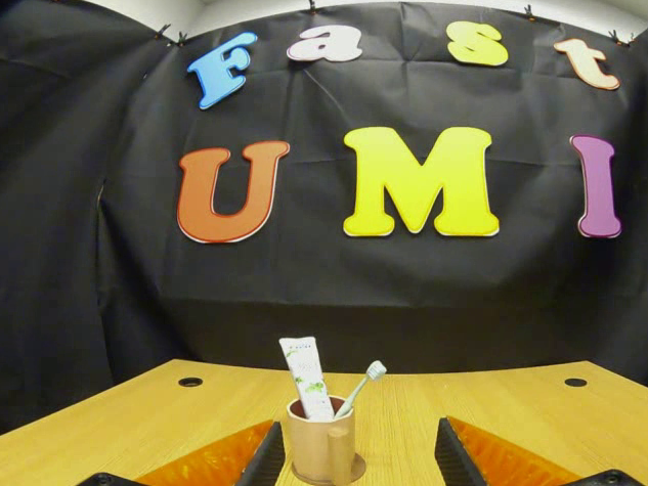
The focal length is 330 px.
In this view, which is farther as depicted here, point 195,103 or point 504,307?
point 195,103

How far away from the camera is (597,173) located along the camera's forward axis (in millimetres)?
568

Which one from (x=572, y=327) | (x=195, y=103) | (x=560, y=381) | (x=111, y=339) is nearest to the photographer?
(x=560, y=381)

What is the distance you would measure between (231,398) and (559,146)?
0.937 meters

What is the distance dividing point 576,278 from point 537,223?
0.576 ft

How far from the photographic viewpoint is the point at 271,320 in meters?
0.679

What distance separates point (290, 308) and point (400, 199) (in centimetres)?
35.3

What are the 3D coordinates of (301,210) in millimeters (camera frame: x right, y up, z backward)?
(-50, 82, -717)

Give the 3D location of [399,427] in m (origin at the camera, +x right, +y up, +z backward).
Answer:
(0.104, -0.299, -0.392)

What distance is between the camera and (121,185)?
72.1cm

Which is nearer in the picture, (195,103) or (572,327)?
(572,327)

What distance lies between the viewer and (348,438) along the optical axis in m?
0.258

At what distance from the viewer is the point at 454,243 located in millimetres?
649

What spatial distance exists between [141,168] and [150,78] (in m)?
0.380

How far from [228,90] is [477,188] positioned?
71.5 centimetres

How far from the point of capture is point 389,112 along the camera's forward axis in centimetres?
72.2

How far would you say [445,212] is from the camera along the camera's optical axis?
65.9cm

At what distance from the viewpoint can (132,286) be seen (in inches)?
27.85

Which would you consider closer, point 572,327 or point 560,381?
point 560,381

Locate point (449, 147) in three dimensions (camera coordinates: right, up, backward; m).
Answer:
(0.275, 0.254, -0.678)

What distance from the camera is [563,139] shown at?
24.06 inches

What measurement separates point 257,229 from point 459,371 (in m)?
0.574

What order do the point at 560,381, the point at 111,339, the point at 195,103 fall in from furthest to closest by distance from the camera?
the point at 195,103 → the point at 111,339 → the point at 560,381
